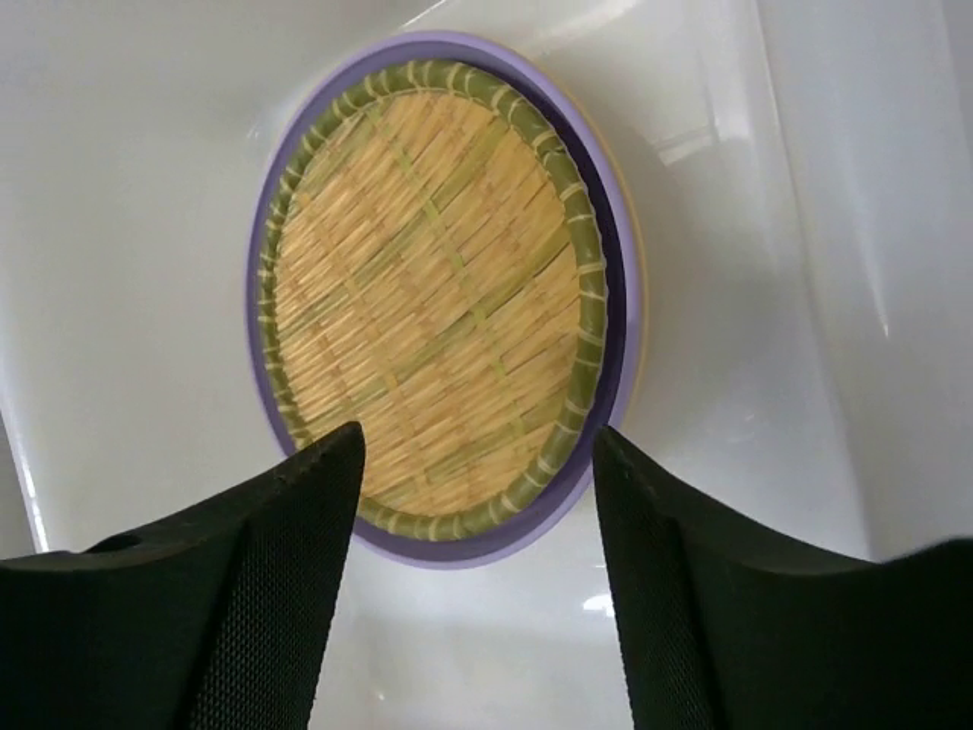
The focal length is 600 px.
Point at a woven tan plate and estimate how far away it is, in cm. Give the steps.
Pixel: (434, 291)
Edge pixels: (432, 60), (432, 540)
Apparent size = 540 − 60 = 480 px
Physical size ≈ 17.3 cm
Depth = focal length × physical size ÷ apparent size = 600 × 17.3 ÷ 480 = 21.6 cm
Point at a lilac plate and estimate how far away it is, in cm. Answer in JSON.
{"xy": [458, 545], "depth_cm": 22.0}
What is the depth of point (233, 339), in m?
0.295
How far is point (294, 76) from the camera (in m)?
0.275
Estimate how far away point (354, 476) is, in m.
0.142
